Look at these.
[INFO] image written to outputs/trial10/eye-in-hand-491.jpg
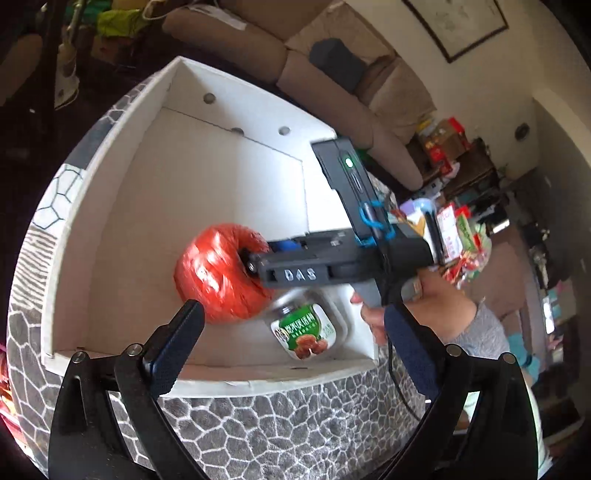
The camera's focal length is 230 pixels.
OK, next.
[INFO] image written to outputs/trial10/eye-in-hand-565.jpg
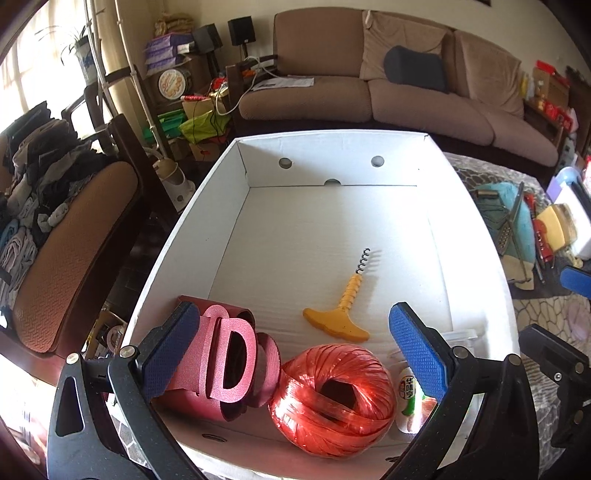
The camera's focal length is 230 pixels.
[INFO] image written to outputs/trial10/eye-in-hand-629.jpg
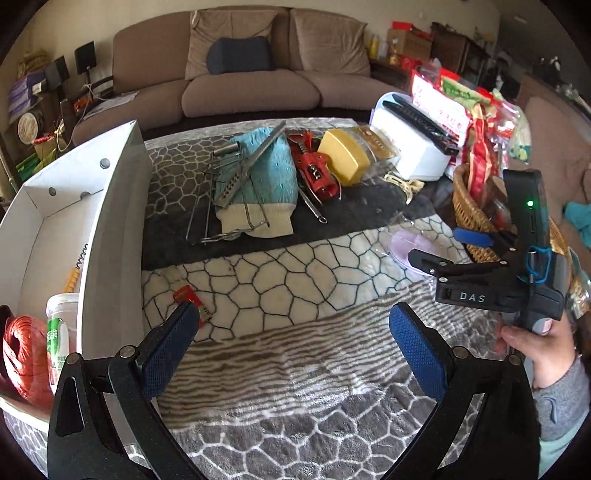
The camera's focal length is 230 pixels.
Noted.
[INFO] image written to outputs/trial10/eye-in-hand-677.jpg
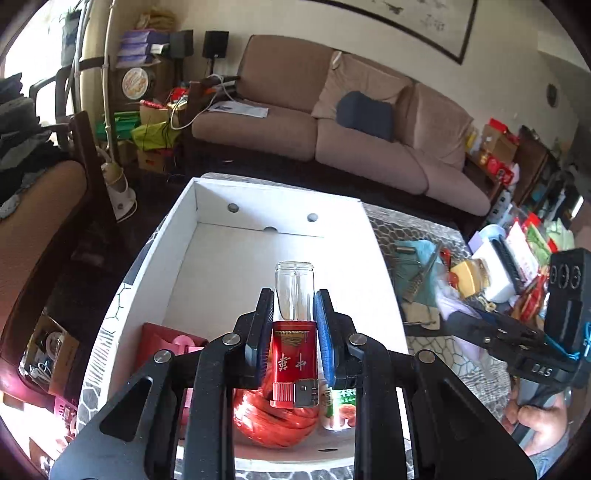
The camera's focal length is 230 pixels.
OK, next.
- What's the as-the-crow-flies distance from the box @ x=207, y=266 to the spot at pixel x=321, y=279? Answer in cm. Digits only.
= 19.6
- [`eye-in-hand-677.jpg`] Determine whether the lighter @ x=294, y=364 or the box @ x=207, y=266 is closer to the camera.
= lighter
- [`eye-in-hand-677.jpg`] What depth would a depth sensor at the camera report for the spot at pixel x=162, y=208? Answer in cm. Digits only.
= 99.7
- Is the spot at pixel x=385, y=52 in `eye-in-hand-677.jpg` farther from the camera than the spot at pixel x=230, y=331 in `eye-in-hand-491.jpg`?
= Yep.
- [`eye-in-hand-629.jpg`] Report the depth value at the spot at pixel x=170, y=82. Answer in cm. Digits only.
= 94.0
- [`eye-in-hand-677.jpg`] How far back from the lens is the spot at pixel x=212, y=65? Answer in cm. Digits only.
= 120.9
